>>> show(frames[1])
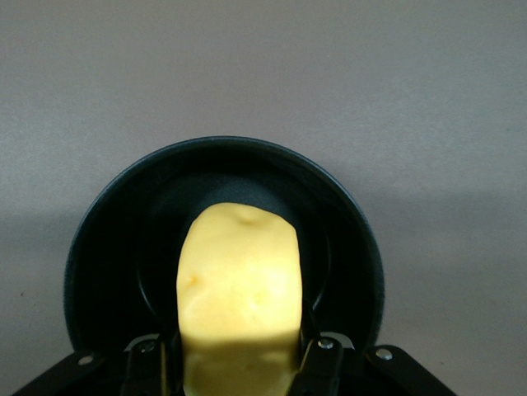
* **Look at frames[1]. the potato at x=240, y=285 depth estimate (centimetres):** 12.7
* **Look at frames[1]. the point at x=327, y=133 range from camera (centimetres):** 24.9
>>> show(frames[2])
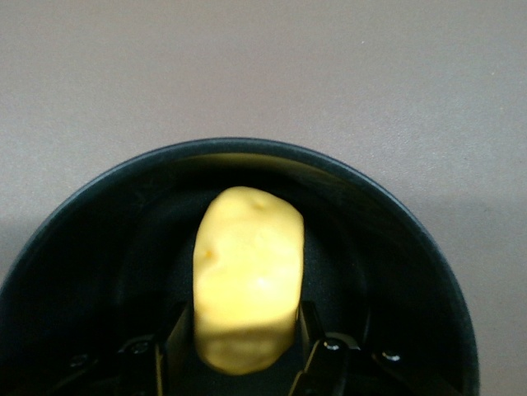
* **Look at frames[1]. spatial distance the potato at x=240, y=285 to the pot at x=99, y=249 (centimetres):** 10.0
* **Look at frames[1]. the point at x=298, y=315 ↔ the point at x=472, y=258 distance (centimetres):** 20.4
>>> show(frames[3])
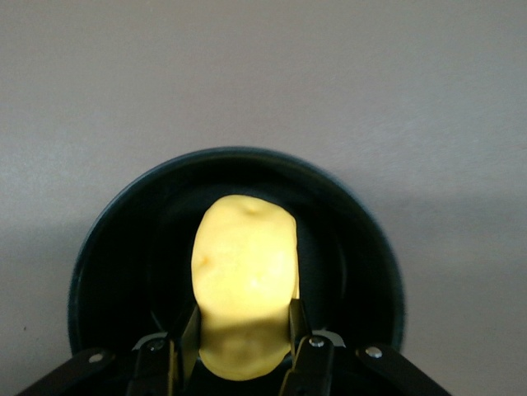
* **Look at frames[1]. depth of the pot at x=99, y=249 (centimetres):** 18.1
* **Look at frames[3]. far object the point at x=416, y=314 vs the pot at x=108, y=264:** point at x=416, y=314
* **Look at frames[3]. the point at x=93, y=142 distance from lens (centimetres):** 23.8
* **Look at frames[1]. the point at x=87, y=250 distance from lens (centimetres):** 16.9
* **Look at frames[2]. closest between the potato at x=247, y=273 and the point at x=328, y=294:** potato at x=247, y=273
